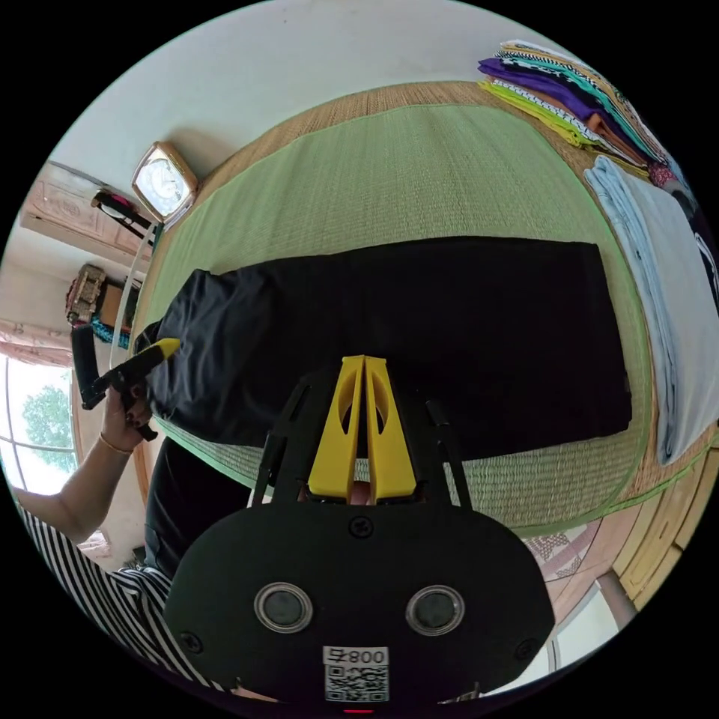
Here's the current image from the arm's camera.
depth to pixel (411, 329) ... 6.7 inches
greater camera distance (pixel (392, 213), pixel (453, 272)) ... pixel (392, 213)
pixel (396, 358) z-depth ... 6.8 inches
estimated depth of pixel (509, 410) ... 5.4 inches
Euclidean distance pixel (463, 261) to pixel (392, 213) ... 4.5 inches
